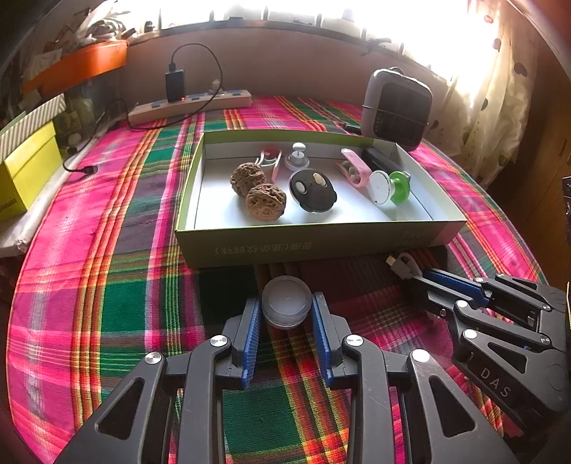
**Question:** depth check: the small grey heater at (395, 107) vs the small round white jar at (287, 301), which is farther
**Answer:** the small grey heater

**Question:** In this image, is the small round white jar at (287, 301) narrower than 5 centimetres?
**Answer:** yes

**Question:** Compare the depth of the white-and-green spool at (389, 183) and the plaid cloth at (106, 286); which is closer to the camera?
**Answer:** the plaid cloth

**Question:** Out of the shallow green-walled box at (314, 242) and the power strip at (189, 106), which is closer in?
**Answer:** the shallow green-walled box

